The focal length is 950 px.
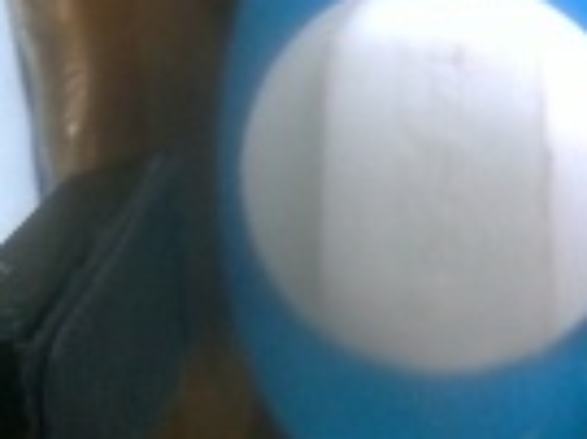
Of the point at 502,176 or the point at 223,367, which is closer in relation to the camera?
the point at 502,176

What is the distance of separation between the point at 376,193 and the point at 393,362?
0.067 feet

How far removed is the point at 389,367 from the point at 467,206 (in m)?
0.022

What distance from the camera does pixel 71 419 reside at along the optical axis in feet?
0.238

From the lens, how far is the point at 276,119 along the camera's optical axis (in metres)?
0.100

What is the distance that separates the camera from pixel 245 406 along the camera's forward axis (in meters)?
0.161

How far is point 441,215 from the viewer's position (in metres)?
0.106

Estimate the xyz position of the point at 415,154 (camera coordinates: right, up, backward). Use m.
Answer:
(0.014, 0.007, -0.105)

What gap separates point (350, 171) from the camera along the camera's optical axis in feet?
0.352

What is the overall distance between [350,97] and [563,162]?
25mm

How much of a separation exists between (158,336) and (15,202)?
0.224m

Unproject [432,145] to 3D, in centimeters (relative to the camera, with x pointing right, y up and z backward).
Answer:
(1.6, 0.8, -10.5)

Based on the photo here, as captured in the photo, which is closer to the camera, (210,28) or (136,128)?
(136,128)

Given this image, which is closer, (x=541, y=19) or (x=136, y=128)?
(x=541, y=19)

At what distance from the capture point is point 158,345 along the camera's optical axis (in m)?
0.090

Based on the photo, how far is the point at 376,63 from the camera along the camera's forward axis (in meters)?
0.101

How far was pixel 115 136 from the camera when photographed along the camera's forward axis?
12.2 cm

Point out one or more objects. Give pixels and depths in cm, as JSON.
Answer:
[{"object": "blue-and-white ball", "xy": [458, 197], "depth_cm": 10.6}]
